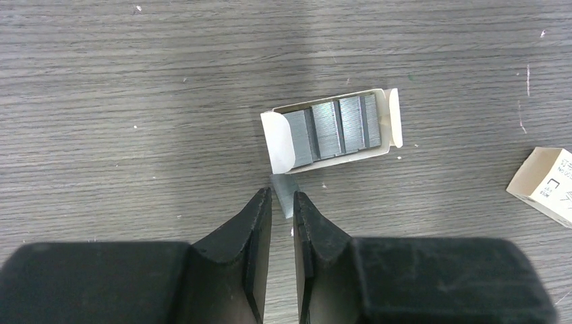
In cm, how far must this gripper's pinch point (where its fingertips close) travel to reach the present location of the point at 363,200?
4.8

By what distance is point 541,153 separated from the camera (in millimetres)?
165

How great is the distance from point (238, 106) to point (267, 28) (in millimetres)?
40

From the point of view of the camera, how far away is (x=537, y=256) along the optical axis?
18.8 centimetres

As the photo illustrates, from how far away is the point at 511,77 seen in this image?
0.16m

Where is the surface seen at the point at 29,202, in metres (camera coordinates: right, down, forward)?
(-0.123, 0.018, 0.138)

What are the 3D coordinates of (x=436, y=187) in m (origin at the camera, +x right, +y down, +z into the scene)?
(0.087, 0.014, 0.168)

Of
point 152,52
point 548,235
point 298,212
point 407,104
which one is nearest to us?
point 298,212

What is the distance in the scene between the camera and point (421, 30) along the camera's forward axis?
148mm

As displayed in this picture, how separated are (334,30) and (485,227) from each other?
0.489 feet

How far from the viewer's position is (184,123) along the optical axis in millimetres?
141

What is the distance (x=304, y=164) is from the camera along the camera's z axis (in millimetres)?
140

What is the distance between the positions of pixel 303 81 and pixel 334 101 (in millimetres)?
19

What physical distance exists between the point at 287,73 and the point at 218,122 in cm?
4.1

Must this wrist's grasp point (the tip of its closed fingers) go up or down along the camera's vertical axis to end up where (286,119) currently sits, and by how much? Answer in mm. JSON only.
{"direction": "up", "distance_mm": 37}

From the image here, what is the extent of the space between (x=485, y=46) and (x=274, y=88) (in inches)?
4.60

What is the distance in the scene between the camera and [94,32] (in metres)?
0.13

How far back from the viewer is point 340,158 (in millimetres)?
142

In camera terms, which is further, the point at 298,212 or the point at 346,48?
the point at 346,48

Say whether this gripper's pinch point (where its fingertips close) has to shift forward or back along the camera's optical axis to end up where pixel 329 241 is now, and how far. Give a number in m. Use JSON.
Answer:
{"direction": "back", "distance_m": 0.066}

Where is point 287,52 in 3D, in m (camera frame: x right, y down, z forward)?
(0.001, -0.054, 0.141)

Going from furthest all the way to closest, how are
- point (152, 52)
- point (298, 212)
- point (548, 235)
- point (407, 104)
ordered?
point (548, 235), point (407, 104), point (152, 52), point (298, 212)

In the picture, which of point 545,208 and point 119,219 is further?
point 545,208

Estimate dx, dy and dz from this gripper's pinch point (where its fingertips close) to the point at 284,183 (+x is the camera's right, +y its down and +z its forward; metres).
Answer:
(0.002, -0.008, 0.005)

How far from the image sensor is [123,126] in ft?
0.45

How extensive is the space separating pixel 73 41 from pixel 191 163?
0.07 metres
